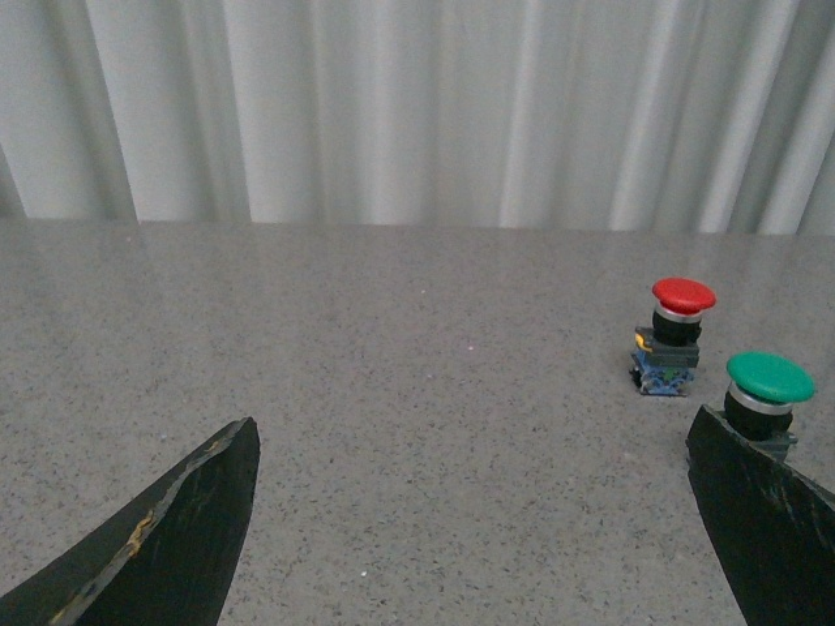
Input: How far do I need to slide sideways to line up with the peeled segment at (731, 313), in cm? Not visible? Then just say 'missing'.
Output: missing
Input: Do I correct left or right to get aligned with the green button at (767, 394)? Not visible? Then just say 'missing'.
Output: Right.
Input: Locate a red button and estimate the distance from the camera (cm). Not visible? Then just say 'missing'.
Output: (675, 335), 34.1 centimeters
